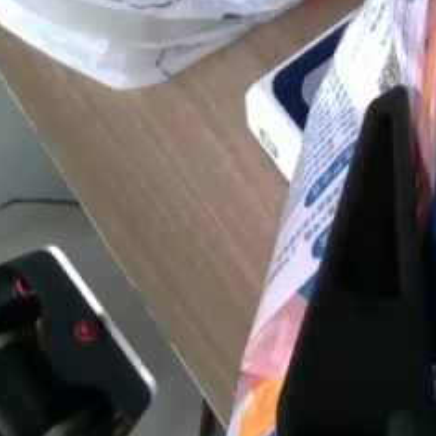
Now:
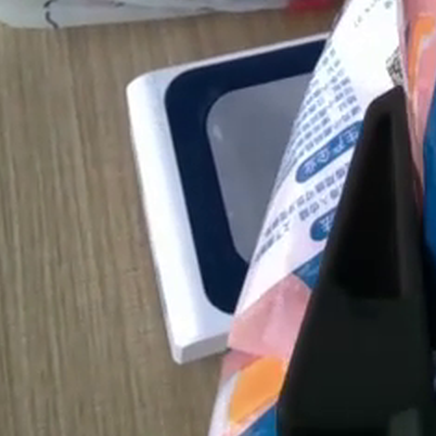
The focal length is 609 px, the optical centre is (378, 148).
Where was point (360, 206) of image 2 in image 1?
on the gripper
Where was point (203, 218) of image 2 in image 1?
hidden
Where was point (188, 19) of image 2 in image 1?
[243, 37]
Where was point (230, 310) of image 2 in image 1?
hidden
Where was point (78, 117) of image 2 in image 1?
[208, 127]
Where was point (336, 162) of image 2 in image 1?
hidden
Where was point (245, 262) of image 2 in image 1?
hidden
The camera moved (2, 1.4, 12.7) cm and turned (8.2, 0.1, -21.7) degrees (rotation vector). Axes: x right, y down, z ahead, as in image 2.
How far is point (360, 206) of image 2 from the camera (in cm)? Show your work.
Match in image 1: it moves with the camera, so can't triangulate
Depth by eye ~ 9.4 cm
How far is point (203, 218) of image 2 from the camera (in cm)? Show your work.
Match in image 1: hidden, so can't triangulate
Depth by eye ~ 20.0 cm
